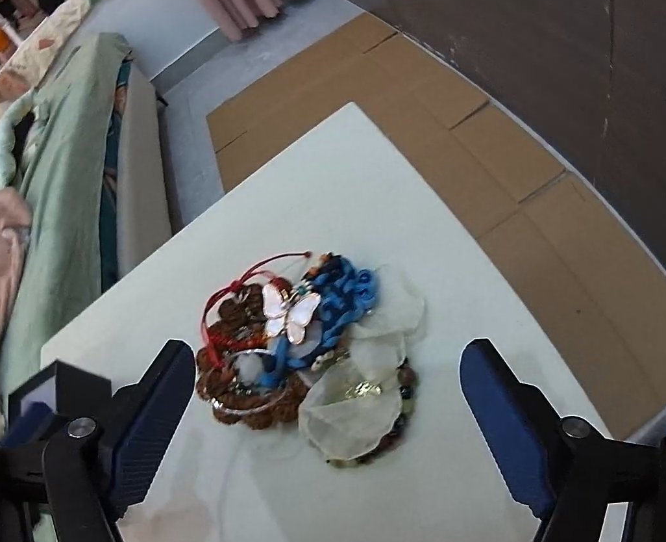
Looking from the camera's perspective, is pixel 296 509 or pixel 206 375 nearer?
pixel 296 509

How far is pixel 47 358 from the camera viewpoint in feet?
1.209

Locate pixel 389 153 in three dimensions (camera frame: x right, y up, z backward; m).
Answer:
(0.040, 0.083, -0.274)

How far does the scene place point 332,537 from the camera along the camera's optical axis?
0.186 metres

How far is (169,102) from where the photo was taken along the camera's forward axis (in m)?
1.521

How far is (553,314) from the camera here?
58.0cm

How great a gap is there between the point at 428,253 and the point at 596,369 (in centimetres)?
48.3

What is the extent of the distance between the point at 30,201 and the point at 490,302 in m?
0.828

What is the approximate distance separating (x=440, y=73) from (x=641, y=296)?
714 mm

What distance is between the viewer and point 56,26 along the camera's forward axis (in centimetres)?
111.3

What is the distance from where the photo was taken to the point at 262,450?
226 millimetres

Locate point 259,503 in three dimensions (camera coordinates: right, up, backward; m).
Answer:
(-0.044, -0.142, -0.212)

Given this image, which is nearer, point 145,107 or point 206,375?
point 206,375

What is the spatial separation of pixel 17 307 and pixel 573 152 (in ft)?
3.223

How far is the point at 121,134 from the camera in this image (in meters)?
0.956

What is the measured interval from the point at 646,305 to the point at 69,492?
0.719 metres

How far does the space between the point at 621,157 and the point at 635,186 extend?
2.05 inches

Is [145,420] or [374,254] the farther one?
[374,254]

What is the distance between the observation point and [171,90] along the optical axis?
1575 millimetres

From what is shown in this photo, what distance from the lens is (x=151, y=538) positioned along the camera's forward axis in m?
0.226

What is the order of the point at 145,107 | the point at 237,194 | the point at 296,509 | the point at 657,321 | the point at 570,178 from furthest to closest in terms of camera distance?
the point at 145,107 > the point at 570,178 > the point at 657,321 > the point at 237,194 > the point at 296,509

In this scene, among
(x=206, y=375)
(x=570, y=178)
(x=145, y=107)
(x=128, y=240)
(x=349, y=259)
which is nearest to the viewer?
(x=206, y=375)

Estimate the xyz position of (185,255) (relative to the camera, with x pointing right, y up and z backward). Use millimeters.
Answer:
(-127, 12, -329)
